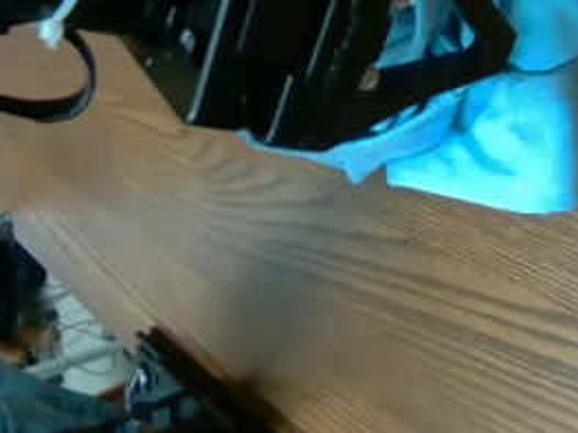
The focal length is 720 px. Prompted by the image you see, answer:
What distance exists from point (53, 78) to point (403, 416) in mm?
543

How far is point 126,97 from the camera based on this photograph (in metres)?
0.656

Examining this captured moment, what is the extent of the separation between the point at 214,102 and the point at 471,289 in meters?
0.231

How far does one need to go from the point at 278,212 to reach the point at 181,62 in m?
0.325

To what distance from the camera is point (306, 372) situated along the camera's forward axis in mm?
502

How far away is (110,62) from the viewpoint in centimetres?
66.8

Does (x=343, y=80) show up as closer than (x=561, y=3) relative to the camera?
Yes

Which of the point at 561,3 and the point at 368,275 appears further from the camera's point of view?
the point at 368,275

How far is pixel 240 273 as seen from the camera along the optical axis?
55.1cm

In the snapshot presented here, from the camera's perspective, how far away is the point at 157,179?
63.8 centimetres

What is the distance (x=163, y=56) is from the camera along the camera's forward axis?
179 mm

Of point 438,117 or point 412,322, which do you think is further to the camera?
point 412,322

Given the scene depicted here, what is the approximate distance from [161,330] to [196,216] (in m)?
0.151

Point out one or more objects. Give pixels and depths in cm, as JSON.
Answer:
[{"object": "shirt", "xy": [506, 154], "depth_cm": 28.6}]

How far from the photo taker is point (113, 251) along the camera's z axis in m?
0.749

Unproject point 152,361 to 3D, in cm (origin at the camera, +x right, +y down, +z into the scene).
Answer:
(-11.5, 12.7, 66.1)

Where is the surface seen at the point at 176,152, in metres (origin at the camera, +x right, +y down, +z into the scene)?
(-0.086, -0.051, 0.598)

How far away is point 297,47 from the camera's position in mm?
166
